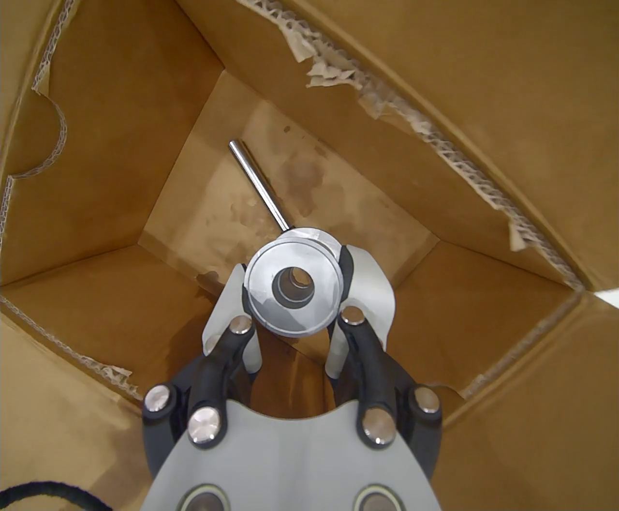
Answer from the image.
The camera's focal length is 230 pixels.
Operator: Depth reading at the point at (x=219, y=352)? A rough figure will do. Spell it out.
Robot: eight centimetres
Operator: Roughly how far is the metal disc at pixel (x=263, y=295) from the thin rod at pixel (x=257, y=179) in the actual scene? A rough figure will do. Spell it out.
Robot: seventeen centimetres
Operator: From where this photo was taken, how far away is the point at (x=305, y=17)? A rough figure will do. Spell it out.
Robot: eight centimetres
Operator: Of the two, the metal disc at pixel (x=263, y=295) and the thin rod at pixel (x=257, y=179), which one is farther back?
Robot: the thin rod
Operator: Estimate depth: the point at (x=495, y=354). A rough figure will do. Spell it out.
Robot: fourteen centimetres
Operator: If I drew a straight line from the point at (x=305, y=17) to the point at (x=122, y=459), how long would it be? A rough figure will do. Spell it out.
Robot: twenty-six centimetres
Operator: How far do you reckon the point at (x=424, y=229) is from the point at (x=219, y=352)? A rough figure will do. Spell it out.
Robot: twenty-five centimetres
